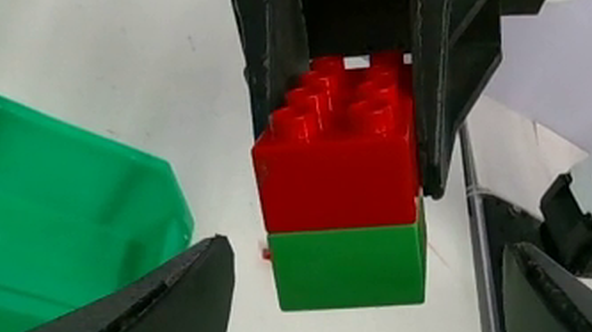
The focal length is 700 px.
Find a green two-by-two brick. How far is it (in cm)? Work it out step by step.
Position in the image: (333, 268)
Endpoints: (276, 277), (425, 251)
Apparent size = sqrt((425 - 276)^2 + (277 - 251)^2) = 151 px
Actual size: about 3.2 cm
Depth = focal length * actual size / apparent size = 700 * 3.2 / 151 = 14.8 cm
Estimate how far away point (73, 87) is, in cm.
54.4
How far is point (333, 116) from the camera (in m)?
0.156
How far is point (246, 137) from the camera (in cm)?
62.9
